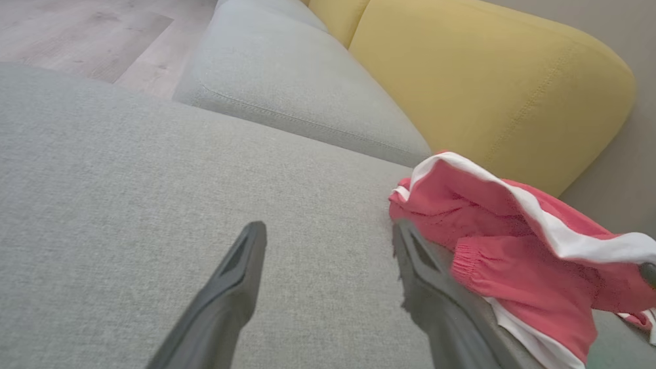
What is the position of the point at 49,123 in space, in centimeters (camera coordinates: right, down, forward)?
(-23.6, -5.2, 26.6)

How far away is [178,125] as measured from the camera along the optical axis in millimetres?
336

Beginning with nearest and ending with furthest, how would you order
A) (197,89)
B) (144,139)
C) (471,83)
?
1. (144,139)
2. (197,89)
3. (471,83)

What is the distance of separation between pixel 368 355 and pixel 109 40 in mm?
1731

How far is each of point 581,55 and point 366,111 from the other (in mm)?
418

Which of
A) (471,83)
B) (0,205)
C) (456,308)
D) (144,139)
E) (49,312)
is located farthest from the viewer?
(471,83)

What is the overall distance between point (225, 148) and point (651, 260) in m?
0.36

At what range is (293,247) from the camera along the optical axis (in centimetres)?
24.3

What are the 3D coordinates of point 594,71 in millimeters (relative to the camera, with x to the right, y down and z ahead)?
(511, -216, 608)

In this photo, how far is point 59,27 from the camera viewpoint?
1322mm

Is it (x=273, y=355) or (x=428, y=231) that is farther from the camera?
(x=428, y=231)

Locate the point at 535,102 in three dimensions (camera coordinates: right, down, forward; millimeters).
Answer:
(406, -161, 629)

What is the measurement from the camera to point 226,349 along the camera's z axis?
69 millimetres

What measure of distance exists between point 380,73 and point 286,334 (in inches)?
45.12

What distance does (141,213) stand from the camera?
21.8 cm

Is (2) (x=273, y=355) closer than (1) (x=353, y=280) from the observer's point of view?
Yes

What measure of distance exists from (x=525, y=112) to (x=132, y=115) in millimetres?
674

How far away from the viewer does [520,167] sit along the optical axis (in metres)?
0.70

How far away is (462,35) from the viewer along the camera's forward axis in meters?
0.83

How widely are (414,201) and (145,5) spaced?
97.86 inches

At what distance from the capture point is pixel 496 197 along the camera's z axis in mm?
262

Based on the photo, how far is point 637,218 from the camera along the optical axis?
660 mm

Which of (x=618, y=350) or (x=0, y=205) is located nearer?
(x=0, y=205)
